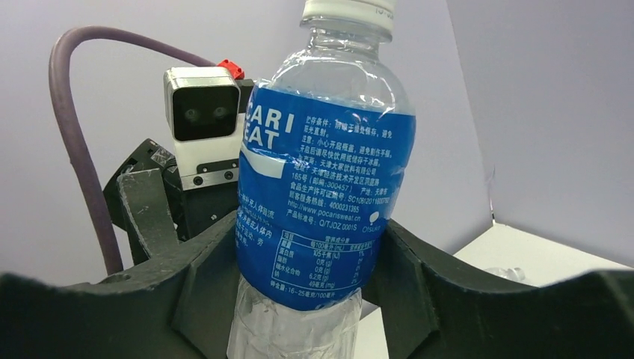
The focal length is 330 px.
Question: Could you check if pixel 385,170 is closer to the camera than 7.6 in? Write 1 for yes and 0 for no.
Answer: 1

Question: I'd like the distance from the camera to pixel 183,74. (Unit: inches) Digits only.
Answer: 7.6

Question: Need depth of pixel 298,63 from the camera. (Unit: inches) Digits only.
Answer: 4.3

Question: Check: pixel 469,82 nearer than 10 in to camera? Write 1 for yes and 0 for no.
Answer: 0

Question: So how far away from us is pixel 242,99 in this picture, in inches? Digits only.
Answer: 8.3

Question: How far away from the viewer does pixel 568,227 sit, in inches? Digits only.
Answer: 28.8

